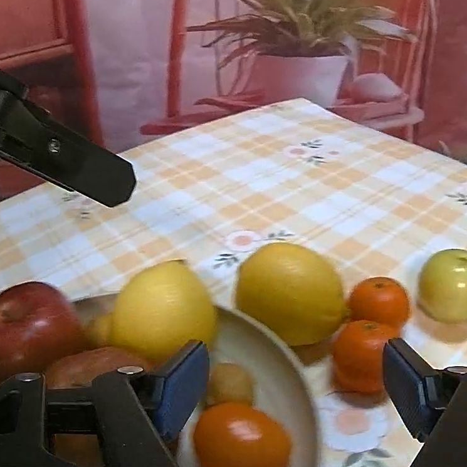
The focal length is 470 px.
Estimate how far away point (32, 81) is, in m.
0.596
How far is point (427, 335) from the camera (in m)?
0.275
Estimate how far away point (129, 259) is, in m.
0.336
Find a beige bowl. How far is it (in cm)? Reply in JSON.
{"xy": [283, 365], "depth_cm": 22.4}
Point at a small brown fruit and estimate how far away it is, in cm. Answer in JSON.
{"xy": [228, 383], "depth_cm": 20.8}
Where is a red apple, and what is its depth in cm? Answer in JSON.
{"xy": [29, 330], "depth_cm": 18.9}
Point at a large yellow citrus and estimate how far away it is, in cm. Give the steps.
Location: (289, 293)
Edges: (249, 256), (338, 329)
Apparent size = √((338 - 249)² + (329 - 256)²) = 115 px
Actual size ≈ 6.3 cm
Distance from the camera = focal length × actual size / apparent size = 470 × 6.3 / 115 = 25.7 cm
